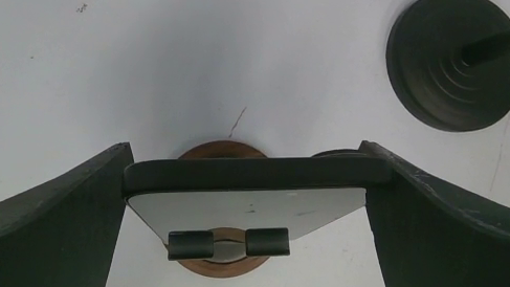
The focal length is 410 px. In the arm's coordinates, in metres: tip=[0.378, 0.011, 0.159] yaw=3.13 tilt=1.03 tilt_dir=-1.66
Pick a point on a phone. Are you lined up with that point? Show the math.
Phone: pixel (245, 202)
Where the gripper would land if lowered straight down: (219, 149)
Error right in the image ≈ -0.004 m
Error up in the image ≈ -0.017 m
Image right, in the arm's axes = (cos(yaw), sin(yaw)) = (cos(3.13), sin(3.13)) = (-1.000, 0.012)
Image up, in the arm's axes = (-sin(yaw), cos(yaw)) = (-0.012, -1.000)
Move = error right × image right + error up × image up = -0.004 × (-1.000, 0.012) + (-0.017) × (-0.012, -1.000) = (0.004, 0.017) m
Goal = tip + move = (0.378, 0.011) + (0.004, 0.017) = (0.382, 0.028) m
Distance to move = √(0.004² + 0.017²) = 0.017 m
Lined up (within 0.02 m)? 0.017 < 0.02, so yes
